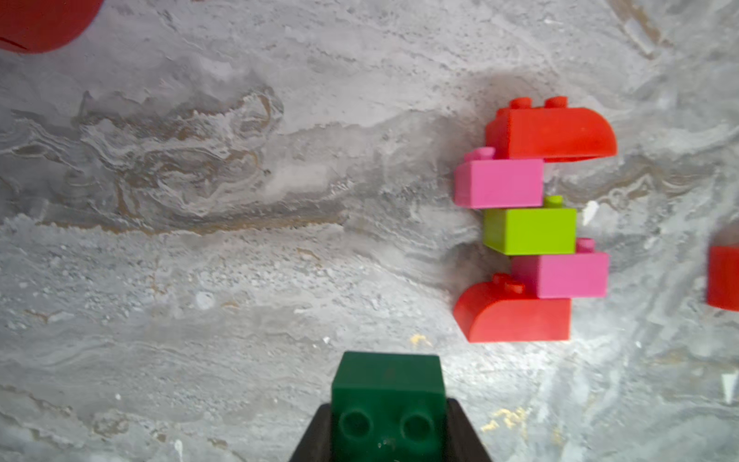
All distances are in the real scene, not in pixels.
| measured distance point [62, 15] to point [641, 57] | 0.28 m |
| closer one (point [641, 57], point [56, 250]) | Point [641, 57] |
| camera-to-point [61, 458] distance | 0.19 m |
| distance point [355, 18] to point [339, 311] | 0.14 m |
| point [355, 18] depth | 0.16 m |
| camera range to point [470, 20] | 0.16 m |
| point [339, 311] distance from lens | 0.17 m |
